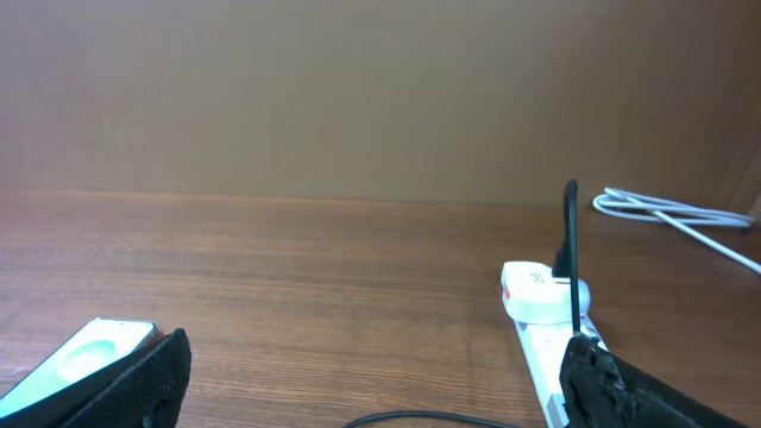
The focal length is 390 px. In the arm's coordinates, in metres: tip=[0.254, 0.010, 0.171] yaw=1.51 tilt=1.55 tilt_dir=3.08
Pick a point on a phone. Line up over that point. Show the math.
Phone: at (109, 338)
Going straight down, the gripper lands: below the picture
Gap right in the picture ≈ -0.239 m
Gap up in the picture ≈ 0.186 m
Picture right, in the arm's axes = (cos(yaw), sin(yaw)) = (cos(1.51), sin(1.51)) = (0.061, 0.998)
Picture up, in the arm's axes = (-sin(yaw), cos(yaw)) = (-0.998, 0.061)
Move = gap right × picture right + gap up × picture up = -0.239 × (0.061, 0.998) + 0.186 × (-0.998, 0.061) = (-0.200, -0.227) m
Target = tip + move = (0.254, 0.010) + (-0.200, -0.227) = (0.054, -0.217) m
Distance to move = √((-0.200)² + (-0.227)²) = 0.303 m
Lined up before moving (within 0.02 m)? 0.303 ≥ 0.02, so no
